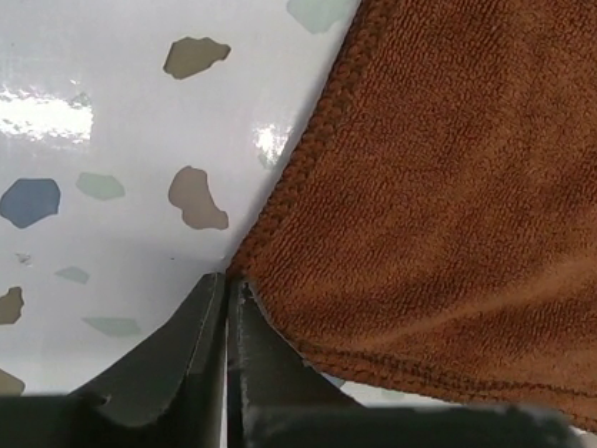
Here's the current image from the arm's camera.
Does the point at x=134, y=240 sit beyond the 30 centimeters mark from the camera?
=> no
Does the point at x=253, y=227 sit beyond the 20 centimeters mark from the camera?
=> no
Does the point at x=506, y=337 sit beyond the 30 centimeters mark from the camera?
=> no
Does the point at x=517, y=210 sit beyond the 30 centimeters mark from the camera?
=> no
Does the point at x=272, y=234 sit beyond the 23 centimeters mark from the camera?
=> no
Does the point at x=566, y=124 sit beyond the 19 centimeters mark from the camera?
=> no
